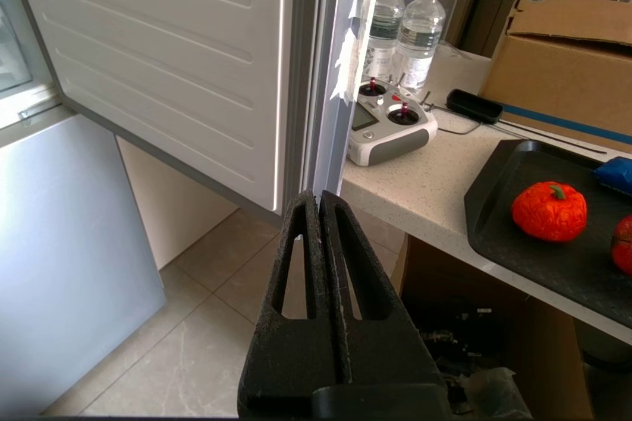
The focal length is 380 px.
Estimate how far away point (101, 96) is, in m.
0.594
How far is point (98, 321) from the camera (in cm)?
106.5
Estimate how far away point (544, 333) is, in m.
0.988
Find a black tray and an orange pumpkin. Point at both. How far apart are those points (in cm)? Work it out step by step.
Black tray: at (503, 196), depth ≈ 53.5 cm
Orange pumpkin: at (550, 211), depth ≈ 44.8 cm
Difference across the image ≈ 2.3 cm
Depth difference = 53.5 - 44.8 = 8.7 cm
Total distance = √(difference across the image² + depth difference²) = √(2.3² + 8.7²) = 9.0 cm
